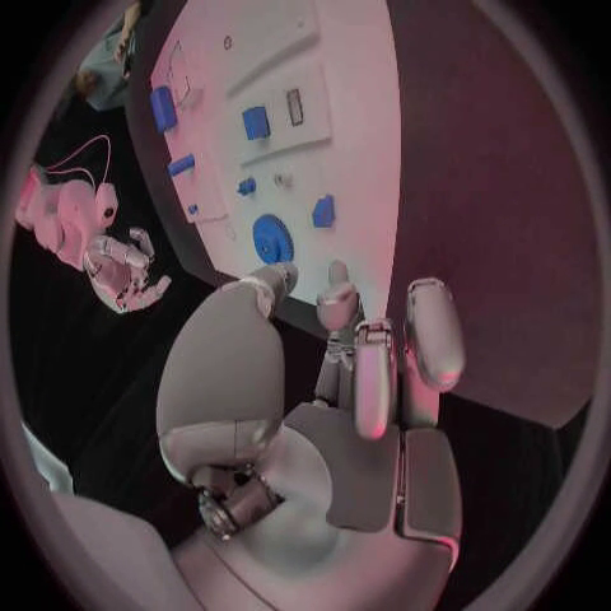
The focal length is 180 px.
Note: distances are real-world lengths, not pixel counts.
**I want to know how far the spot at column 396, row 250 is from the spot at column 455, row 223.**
About 0.055 metres.

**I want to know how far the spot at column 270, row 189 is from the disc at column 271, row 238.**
About 0.047 metres.

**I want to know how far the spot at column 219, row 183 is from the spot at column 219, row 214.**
About 0.042 metres.

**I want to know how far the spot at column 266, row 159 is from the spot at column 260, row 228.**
About 0.070 metres.

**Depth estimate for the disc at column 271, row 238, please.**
The camera is 0.200 metres from the disc at column 271, row 238.

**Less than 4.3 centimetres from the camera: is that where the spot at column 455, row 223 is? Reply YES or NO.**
NO

